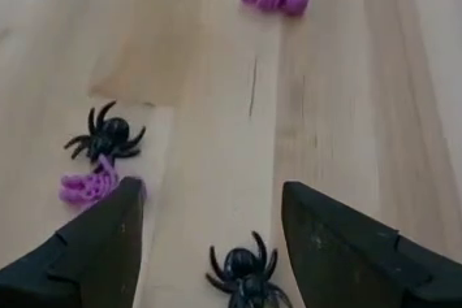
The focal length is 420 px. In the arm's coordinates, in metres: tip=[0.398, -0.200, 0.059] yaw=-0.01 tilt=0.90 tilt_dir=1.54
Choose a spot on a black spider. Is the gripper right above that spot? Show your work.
Black spider: pixel (246, 276)
Where the gripper would land: (198, 258)
Offset right in the picture ≈ 0.017 m
Offset up in the picture ≈ -0.008 m
Picture right, in the arm's axes = (cos(yaw), sin(yaw)) = (cos(-0.01), sin(-0.01)) = (1.000, -0.010)
Picture up, in the arm's axes = (-sin(yaw), cos(yaw)) = (0.010, 1.000)
Move = offset right * picture right + offset up * picture up = 0.017 * (1.000, -0.010) + (-0.008) * (0.010, 1.000) = (0.017, -0.008) m
Target = tip + move = (0.398, -0.200) + (0.017, -0.008) = (0.415, -0.208) m
Distance to move = sqrt(0.017^2 + (-0.008)^2) = 0.019 m
Lined up (within 0.02 m)? 0.019 < 0.02, so yes
